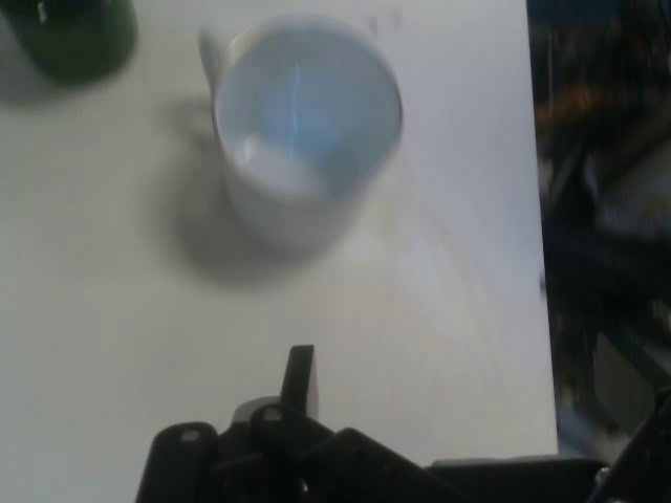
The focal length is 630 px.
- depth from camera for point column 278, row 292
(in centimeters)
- That's 41.6 cm.
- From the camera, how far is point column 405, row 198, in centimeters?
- About 45.3 cm from the camera.
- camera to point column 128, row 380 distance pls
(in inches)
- I'd estimate 15.2 in.
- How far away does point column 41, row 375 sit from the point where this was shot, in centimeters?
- Around 37.9 cm.
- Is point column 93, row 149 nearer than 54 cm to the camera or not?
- Yes
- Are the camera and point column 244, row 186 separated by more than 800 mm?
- No
